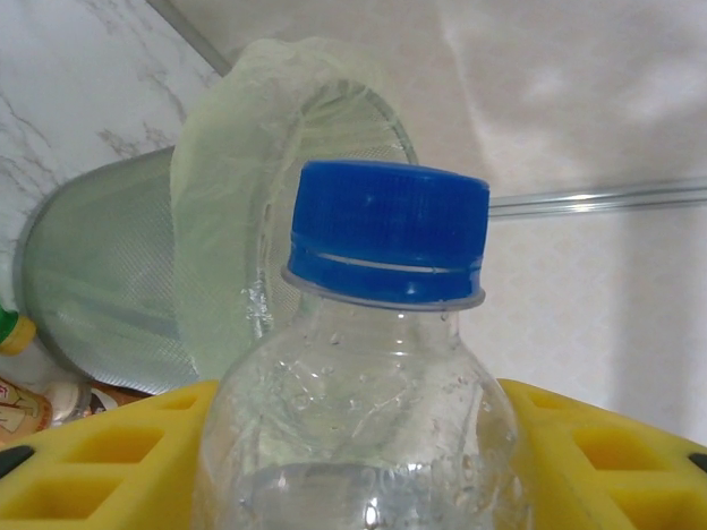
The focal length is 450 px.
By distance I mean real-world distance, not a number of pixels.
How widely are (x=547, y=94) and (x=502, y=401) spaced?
1.946ft

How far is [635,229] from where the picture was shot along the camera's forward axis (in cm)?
74.8

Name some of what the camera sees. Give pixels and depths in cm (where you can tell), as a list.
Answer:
- blue cap (389,227): 7.6 cm
- clear bottle (366,391)

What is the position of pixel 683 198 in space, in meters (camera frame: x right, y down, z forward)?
(0.540, -0.108, 0.718)

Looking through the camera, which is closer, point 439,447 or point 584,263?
point 439,447

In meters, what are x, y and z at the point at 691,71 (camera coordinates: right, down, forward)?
(0.388, -0.222, 0.504)

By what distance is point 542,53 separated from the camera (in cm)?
51.1

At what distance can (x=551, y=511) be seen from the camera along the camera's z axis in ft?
0.206

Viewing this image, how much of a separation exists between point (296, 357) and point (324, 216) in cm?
2.8

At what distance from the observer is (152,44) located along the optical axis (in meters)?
0.484

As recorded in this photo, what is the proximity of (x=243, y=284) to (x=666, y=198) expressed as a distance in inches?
30.83

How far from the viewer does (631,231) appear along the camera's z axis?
29.51 inches

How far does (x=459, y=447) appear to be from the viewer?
76 mm

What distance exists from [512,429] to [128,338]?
0.279 m

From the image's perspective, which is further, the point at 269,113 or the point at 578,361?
the point at 578,361

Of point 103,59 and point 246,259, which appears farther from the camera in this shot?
point 103,59

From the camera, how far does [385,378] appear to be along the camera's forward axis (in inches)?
3.19

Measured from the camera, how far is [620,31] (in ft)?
1.532
